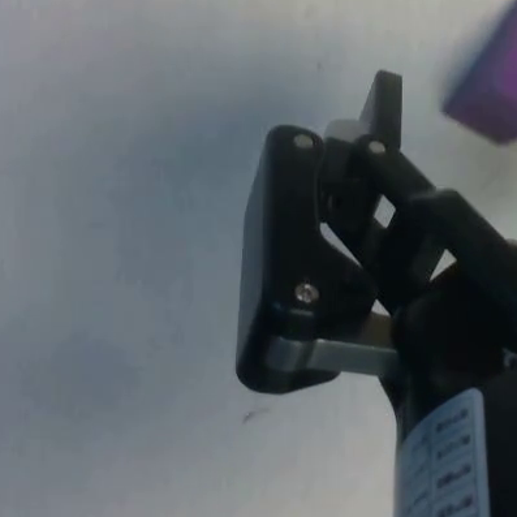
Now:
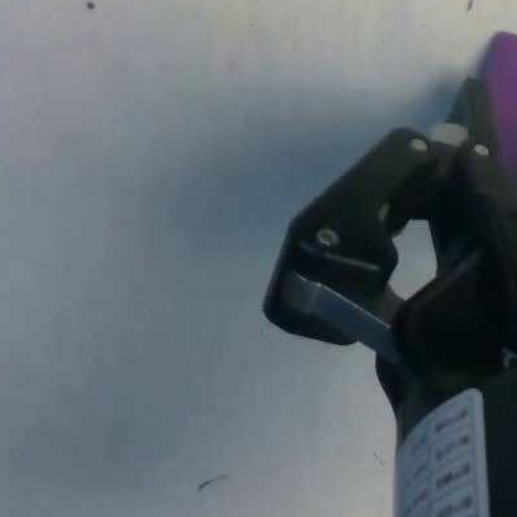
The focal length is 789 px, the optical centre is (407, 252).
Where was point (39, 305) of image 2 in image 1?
[112, 237]
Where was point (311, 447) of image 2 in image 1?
[351, 383]
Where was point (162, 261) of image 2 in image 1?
[228, 199]
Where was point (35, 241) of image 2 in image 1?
[113, 176]
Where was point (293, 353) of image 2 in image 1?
hidden
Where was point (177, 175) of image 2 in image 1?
[249, 118]
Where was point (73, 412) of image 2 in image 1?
[134, 341]
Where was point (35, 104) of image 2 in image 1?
[125, 47]
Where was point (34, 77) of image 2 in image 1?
[126, 21]
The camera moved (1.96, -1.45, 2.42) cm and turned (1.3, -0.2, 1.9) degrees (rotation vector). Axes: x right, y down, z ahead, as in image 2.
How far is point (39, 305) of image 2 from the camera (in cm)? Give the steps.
Same point in image 1: (112, 237)
Lens distortion: small
Corrected for the turn = (112, 237) rotated by (-1.3, 0.2, -1.9) degrees = (115, 265)
Parallax in x = 115 − 39 = 76 px
Pixels from centre = 115 − 407 = -292 px
Depth = (focal length × move right − pixels from centre × move ahead) / parallax = (789 × 1.96 − (-292) × 2.42) / 76 = (1546.44 − (-706.64)) / 76 = 2253.08 / 76 = 29.6 cm
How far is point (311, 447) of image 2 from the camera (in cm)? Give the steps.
Same point in image 1: (351, 383)
Lens distortion: small
Corrected for the turn = (351, 383) rotated by (-1.3, 0.2, -1.9) degrees = (358, 403)
Parallax in x = 358 − 311 = 47 px
Pixels from centre = 358 − 407 = -49 px
Depth = (focal length × move right − pixels from centre × move ahead) / parallax = (789 × 1.96 − (-49) × 2.42) / 47 = (1546.44 − (-118.58)) / 47 = 1665.02 / 47 = 35.4 cm
